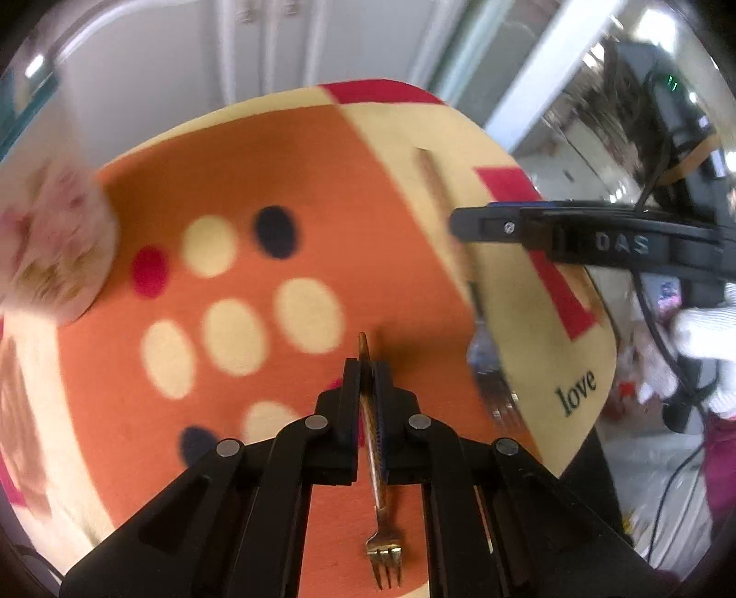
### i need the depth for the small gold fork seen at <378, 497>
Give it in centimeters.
11.5

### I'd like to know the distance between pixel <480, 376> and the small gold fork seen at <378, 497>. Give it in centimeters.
8.9

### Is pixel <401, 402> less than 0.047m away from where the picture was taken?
no

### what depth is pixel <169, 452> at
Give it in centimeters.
10.3

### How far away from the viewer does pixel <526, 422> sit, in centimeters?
14.9

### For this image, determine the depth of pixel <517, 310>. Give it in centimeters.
17.5

